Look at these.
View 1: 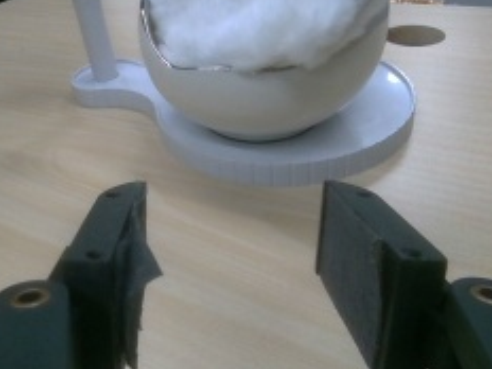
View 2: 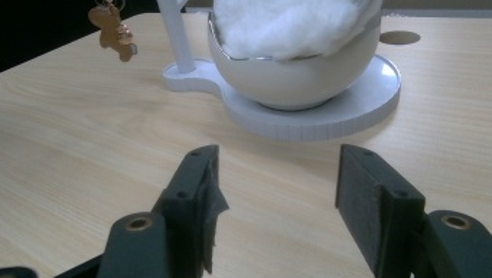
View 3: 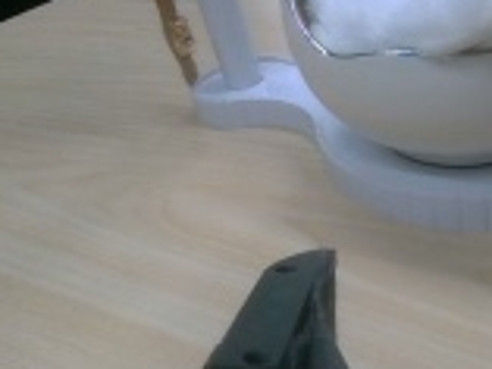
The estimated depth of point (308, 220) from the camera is 0.276 m.
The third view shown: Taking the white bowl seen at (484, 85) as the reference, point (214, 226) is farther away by 0.087 m.
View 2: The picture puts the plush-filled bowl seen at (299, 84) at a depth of 0.219 m.
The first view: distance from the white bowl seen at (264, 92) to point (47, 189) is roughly 0.144 m
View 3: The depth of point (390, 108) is 0.227 m.
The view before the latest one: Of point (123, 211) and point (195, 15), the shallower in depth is point (123, 211).
